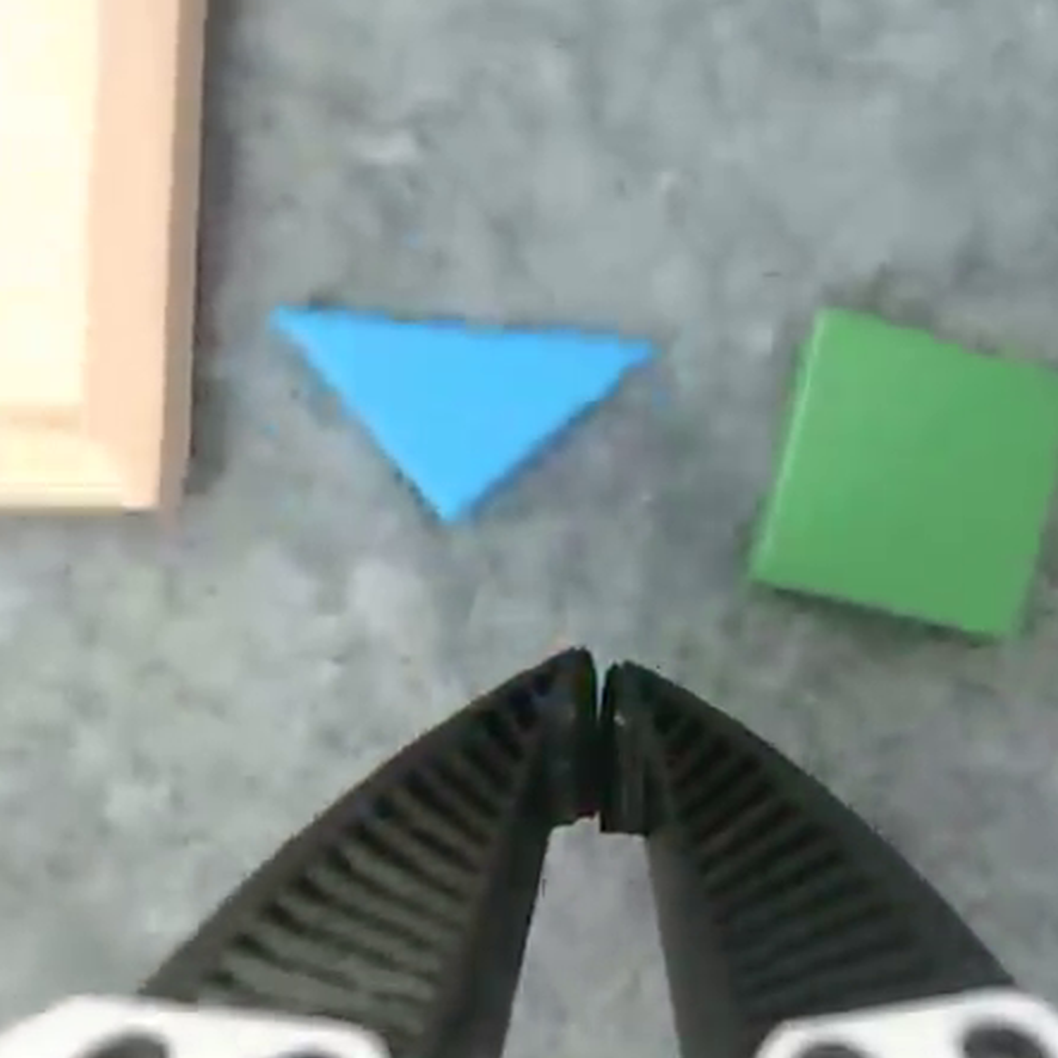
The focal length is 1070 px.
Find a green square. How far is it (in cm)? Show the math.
Pixel: (925, 445)
Opposite edges: (881, 608), (949, 345)
Apparent size = sqrt((949 - 881)^2 + (608 - 345)^2) = 272 px
Physical size ≈ 3.5 cm
Depth = focal length * physical size / apparent size = 1070 * 3.5 / 272 = 13.8 cm
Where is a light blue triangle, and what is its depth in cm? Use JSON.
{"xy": [457, 402], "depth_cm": 13.4}
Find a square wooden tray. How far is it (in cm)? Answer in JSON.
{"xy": [44, 56], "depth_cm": 13.6}
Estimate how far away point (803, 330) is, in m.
0.147
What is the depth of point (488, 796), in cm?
10.2
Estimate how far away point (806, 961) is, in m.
0.084
